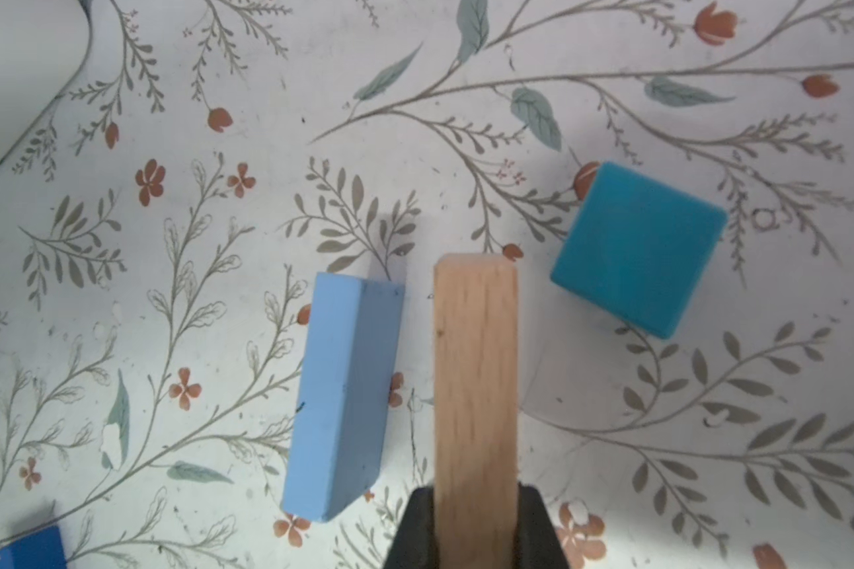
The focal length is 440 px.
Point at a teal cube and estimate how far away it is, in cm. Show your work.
Position in the image: (646, 233)
Opposite edges: (576, 220), (700, 277)
Apparent size = √((700 - 576)² + (277 - 220)²) = 136 px
True size ≈ 2.9 cm
Distance = focal length · true size / apparent size = 440 · 2.9 / 136 = 9.4 cm
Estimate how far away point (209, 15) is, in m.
0.179
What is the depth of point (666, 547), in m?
0.118
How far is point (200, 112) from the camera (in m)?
0.176
